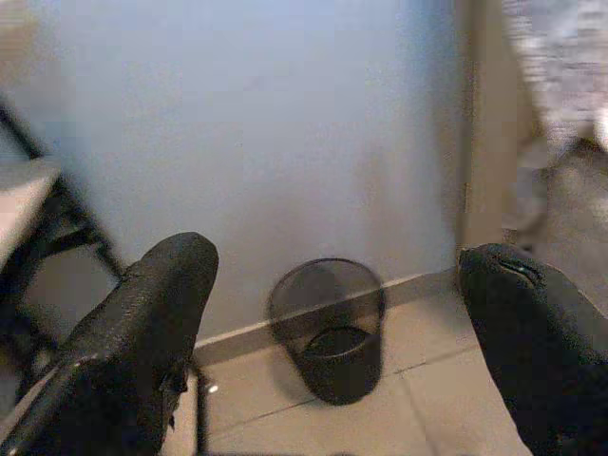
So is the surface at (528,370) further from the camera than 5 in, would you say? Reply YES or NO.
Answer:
NO
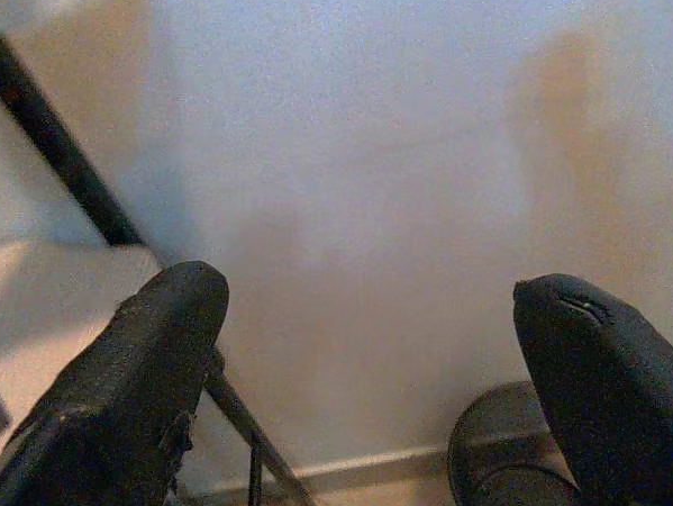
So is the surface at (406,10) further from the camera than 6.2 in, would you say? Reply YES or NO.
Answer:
YES
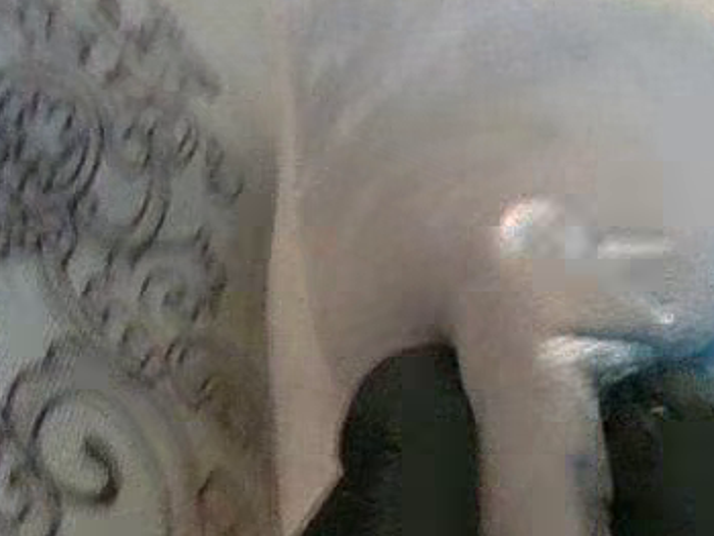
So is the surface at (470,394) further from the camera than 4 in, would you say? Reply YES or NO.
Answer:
NO
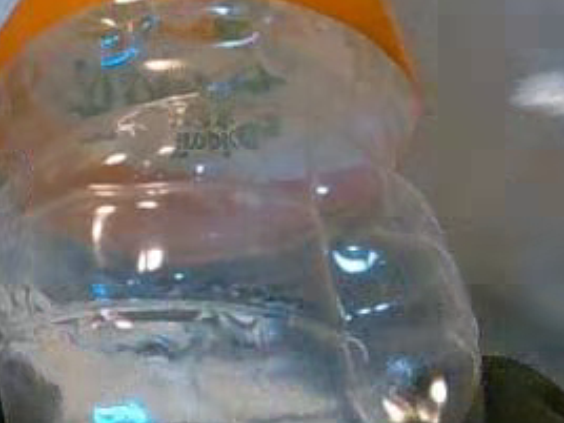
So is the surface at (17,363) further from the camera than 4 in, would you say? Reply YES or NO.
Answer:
NO
